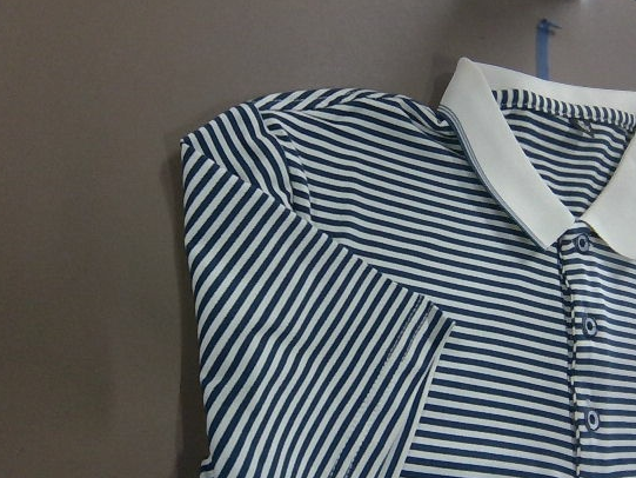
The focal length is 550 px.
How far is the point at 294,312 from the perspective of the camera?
0.249 metres

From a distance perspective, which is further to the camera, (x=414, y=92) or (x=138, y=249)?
(x=414, y=92)

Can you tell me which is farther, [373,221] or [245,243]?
[373,221]

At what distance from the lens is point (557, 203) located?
0.328 meters

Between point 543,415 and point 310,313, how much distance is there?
139mm

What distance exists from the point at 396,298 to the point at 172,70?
0.155m

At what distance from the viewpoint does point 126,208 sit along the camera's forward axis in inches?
9.33

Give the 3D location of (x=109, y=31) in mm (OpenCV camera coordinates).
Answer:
(-97, -97, 257)

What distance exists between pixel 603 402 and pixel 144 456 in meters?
0.243

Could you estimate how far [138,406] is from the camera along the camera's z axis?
0.217 m

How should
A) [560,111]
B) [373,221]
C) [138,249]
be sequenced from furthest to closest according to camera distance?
[560,111] → [373,221] → [138,249]

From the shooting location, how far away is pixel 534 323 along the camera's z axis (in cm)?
30.1

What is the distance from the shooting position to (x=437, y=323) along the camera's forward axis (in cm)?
27.4

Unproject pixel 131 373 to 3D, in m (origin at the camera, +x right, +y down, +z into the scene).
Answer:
(-0.076, 0.055, 0.219)

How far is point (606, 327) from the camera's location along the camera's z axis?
31.3 centimetres

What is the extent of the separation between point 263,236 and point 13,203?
0.342 feet

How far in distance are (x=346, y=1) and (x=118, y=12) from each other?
127 mm

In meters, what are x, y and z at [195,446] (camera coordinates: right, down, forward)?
(-0.050, 0.085, 0.221)

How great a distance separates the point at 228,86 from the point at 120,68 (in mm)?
51

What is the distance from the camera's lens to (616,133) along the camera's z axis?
36.6 cm

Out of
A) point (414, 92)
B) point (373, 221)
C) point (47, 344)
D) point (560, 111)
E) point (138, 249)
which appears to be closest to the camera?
point (47, 344)

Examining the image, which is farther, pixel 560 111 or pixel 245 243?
pixel 560 111

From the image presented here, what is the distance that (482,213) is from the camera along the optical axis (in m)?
0.311
